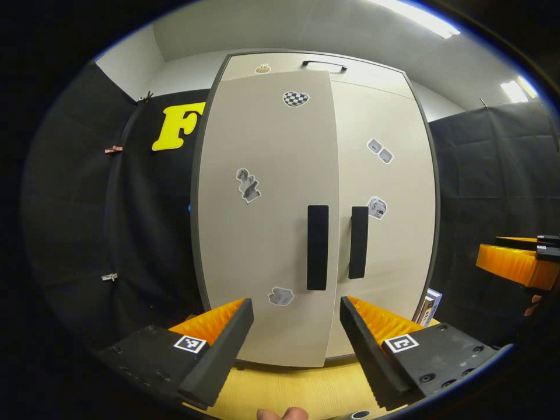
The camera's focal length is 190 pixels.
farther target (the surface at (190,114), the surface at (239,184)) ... the surface at (190,114)
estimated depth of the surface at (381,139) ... 33.2 cm
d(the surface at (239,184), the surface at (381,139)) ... 31.0 cm
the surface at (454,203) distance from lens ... 67.6 cm
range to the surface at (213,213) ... 32.0 cm
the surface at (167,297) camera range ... 78.6 cm
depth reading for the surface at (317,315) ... 27.4 cm
